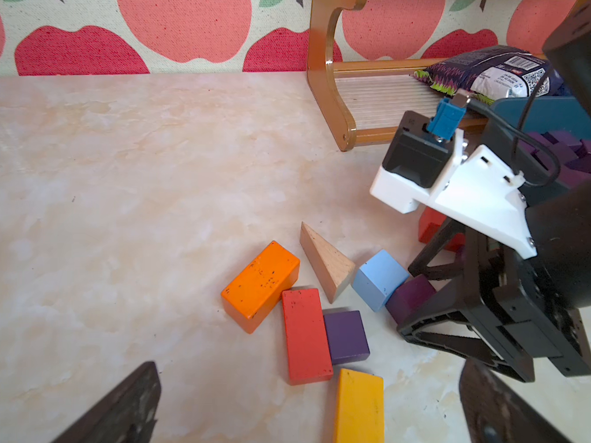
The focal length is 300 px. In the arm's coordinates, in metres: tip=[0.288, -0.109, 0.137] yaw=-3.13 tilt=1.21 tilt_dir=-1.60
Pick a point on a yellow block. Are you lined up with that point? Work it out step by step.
Yellow block: at (360, 419)
Going straight down, the gripper lands at: (288, 433)
Error right in the picture ≈ 0.043 m
Error up in the picture ≈ 0.005 m
Picture right, in the arm's axes = (cos(yaw), sin(yaw)) = (cos(-3.13), sin(-3.13)) = (-1.000, -0.012)
Picture up, in the arm's axes = (-sin(yaw), cos(yaw)) = (0.012, -1.000)
Move = error right × picture right + error up × picture up = 0.043 × (-1.000, -0.012) + 0.005 × (0.012, -1.000) = (-0.043, -0.006) m
Target = tip + move = (0.288, -0.109) + (-0.043, -0.006) = (0.245, -0.115) m
Length of the move = √((-0.043)² + (-0.006)²) = 0.043 m
Lined up (within 0.02 m)? 0.043 ≥ 0.02, so no
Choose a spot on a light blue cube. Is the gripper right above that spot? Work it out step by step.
Light blue cube: at (380, 274)
Going straight down, the gripper lands at: (288, 433)
Error right in the picture ≈ 0.068 m
Error up in the picture ≈ 0.093 m
Picture right, in the arm's axes = (cos(yaw), sin(yaw)) = (cos(-3.13), sin(-3.13)) = (-1.000, -0.012)
Picture up, in the arm's axes = (-sin(yaw), cos(yaw)) = (0.012, -1.000)
Move = error right × picture right + error up × picture up = 0.068 × (-1.000, -0.012) + 0.093 × (0.012, -1.000) = (-0.067, -0.094) m
Target = tip + move = (0.288, -0.109) + (-0.067, -0.094) = (0.221, -0.203) m
Length of the move = √((-0.067)² + (-0.094)²) = 0.115 m
Lined up (within 0.02 m)? 0.115 ≥ 0.02, so no
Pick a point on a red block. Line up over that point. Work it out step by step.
Red block: at (309, 362)
Going straight down, the gripper lands at: (288, 433)
Error right in the picture ≈ 0.012 m
Error up in the picture ≈ 0.035 m
Picture right, in the arm's axes = (cos(yaw), sin(yaw)) = (cos(-3.13), sin(-3.13)) = (-1.000, -0.012)
Picture up, in the arm's axes = (-sin(yaw), cos(yaw)) = (0.012, -1.000)
Move = error right × picture right + error up × picture up = 0.012 × (-1.000, -0.012) + 0.035 × (0.012, -1.000) = (-0.012, -0.035) m
Target = tip + move = (0.288, -0.109) + (-0.012, -0.035) = (0.276, -0.144) m
Length of the move = √((-0.012)² + (-0.035)²) = 0.037 m
Lined up before the move (within 0.02 m)? 0.037 ≥ 0.02, so no
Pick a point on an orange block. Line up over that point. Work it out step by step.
Orange block: at (251, 294)
Going straight down, the gripper lands at: (288, 433)
Error right in the picture ≈ -0.031 m
Error up in the picture ≈ 0.073 m
Picture right, in the arm's axes = (cos(yaw), sin(yaw)) = (cos(-3.13), sin(-3.13)) = (-1.000, -0.012)
Picture up, in the arm's axes = (-sin(yaw), cos(yaw)) = (0.012, -1.000)
Move = error right × picture right + error up × picture up = -0.031 × (-1.000, -0.012) + 0.073 × (0.012, -1.000) = (0.032, -0.073) m
Target = tip + move = (0.288, -0.109) + (0.032, -0.073) = (0.320, -0.182) m
Length of the move = √(0.032² + (-0.073)²) = 0.080 m
Lined up before the move (within 0.02 m)? 0.080 ≥ 0.02, so no
